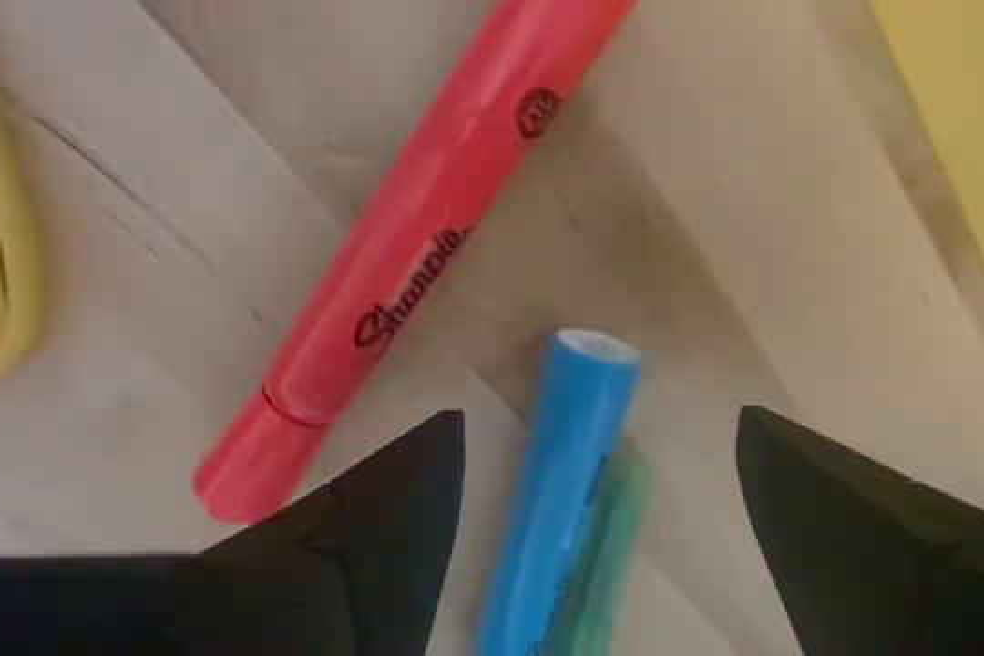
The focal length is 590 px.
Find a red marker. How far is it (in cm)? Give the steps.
Pixel: (418, 265)
Opposite edges: (363, 215), (442, 270)
Size in pixels = √((442 − 363)² + (270 − 215)²) = 96 px
Real size ≈ 1.6 cm
Distance from the camera = focal length × real size ÷ size in pixels = 590 × 1.6 ÷ 96 = 9.8 cm
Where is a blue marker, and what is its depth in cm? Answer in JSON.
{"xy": [558, 481], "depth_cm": 11.7}
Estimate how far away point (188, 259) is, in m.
0.111
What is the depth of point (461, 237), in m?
0.101
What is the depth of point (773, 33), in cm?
10.9
